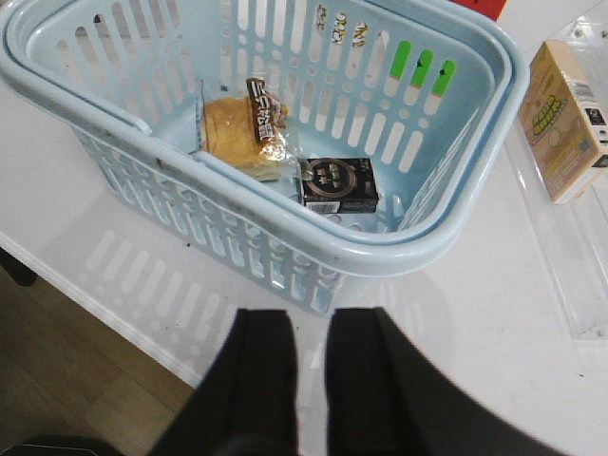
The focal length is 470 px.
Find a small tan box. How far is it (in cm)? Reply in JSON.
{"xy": [562, 119], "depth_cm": 46.2}
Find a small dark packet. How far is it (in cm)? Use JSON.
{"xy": [340, 187], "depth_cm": 43.4}
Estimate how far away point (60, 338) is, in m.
1.166
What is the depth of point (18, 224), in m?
0.425
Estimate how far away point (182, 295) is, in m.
0.403
